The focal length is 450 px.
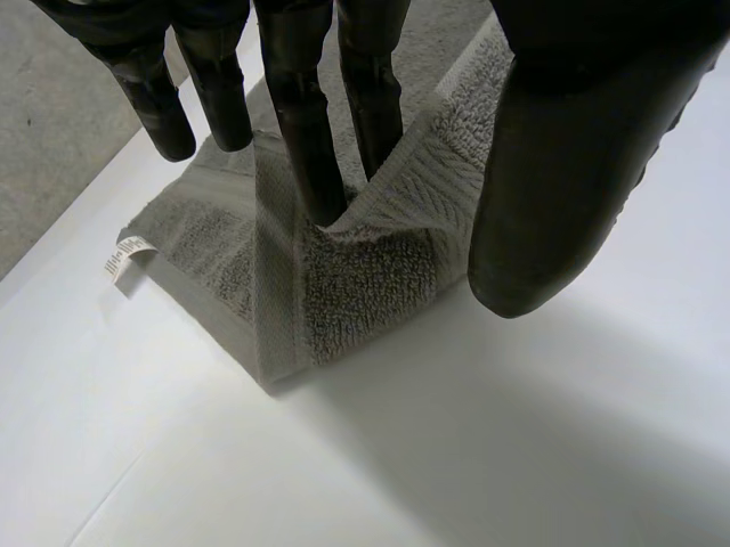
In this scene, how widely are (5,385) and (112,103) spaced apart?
1.452 ft

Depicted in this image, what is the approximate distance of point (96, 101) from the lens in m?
0.628

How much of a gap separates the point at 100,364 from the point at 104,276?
0.106m

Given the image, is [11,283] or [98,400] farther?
[11,283]

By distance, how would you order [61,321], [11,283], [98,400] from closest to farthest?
[98,400], [61,321], [11,283]

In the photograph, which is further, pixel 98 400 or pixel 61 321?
pixel 61 321

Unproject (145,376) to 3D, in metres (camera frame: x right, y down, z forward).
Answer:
(-0.144, 0.065, 0.290)

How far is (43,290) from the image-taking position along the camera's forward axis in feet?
1.492

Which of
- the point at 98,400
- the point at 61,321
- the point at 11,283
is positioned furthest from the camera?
the point at 11,283

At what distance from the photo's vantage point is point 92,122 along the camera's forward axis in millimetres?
631

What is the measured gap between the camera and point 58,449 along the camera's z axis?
0.943 ft

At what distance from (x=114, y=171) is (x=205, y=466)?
1.696ft

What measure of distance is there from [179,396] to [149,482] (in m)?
0.049

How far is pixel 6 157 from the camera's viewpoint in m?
0.582

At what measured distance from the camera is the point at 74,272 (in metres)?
0.442

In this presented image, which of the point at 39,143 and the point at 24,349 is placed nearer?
the point at 24,349

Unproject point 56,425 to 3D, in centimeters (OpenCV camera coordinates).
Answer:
(-21.1, 10.1, 30.3)

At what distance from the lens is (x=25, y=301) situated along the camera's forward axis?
1.510 ft

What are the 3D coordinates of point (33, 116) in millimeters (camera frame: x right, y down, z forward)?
(-441, -213, 588)

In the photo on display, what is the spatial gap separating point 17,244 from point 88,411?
0.456 meters

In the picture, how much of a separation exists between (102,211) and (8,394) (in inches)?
9.54

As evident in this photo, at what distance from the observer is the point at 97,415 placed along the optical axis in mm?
290

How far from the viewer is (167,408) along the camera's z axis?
0.875 ft
